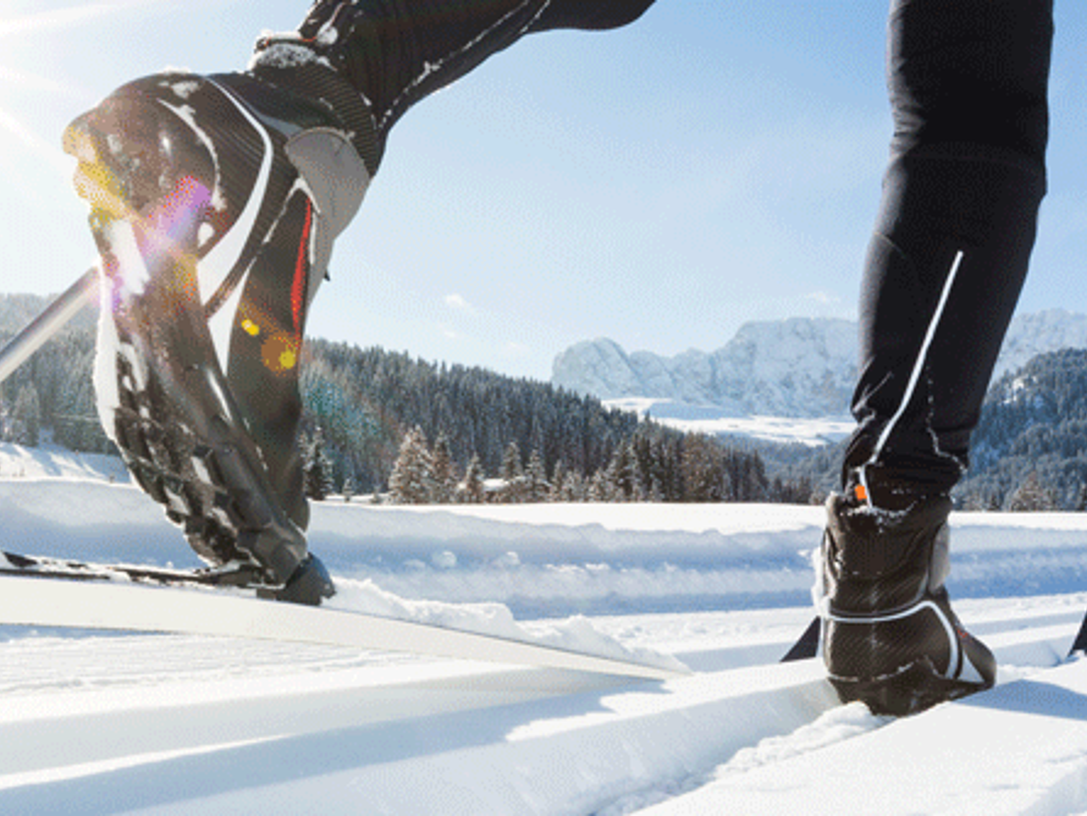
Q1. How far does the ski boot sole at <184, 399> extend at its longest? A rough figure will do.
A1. Approx. 262 mm

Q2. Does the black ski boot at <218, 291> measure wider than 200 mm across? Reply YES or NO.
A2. NO

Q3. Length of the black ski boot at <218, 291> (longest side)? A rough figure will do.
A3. Approx. 257 mm

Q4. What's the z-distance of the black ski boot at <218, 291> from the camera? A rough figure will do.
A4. Approx. 651 mm

